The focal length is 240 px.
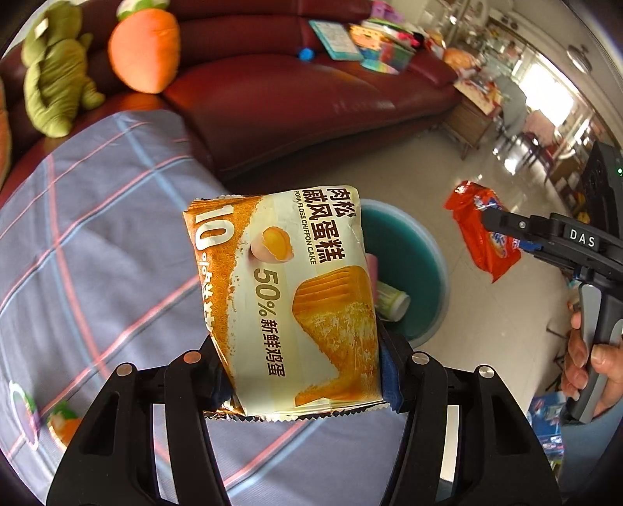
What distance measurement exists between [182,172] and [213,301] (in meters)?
0.234

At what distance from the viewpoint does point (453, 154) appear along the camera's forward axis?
4.807 feet

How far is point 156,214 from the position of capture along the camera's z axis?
21.7 cm

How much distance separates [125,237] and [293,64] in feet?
2.807

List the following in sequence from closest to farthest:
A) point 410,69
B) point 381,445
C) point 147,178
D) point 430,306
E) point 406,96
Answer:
point 381,445
point 147,178
point 430,306
point 406,96
point 410,69

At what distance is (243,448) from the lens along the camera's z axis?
0.134 meters

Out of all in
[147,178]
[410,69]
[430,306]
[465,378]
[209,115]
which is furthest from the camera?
[410,69]

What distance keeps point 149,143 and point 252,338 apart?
0.341 metres

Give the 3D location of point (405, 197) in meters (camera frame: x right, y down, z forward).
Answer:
(0.482, -0.264, 1.052)

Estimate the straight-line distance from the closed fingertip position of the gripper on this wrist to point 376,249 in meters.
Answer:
0.338

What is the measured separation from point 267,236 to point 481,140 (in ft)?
6.658

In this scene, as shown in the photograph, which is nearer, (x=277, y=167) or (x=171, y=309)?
(x=171, y=309)

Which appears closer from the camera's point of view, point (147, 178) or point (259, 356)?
point (259, 356)

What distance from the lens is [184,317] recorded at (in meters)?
0.176

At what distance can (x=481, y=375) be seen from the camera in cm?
5.7

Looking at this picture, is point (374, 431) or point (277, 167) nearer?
point (374, 431)

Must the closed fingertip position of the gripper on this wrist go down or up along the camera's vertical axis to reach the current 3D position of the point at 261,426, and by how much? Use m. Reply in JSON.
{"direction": "down", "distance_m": 0.098}

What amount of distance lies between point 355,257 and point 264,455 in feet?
0.553

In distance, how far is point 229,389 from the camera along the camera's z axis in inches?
2.91

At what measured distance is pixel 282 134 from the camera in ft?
1.697

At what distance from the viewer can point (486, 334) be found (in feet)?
2.513

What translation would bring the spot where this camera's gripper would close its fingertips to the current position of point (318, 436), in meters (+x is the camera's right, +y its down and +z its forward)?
(0.012, 0.111, 0.018)

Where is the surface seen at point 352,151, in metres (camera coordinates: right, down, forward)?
(0.182, -0.382, 0.825)

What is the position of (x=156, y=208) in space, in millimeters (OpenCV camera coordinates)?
(-159, -48, 220)

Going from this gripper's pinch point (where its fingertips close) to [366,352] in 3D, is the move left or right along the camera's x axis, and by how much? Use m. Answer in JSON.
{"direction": "right", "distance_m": 0.023}

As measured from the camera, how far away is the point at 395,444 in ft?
0.493

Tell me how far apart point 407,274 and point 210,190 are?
35.3cm
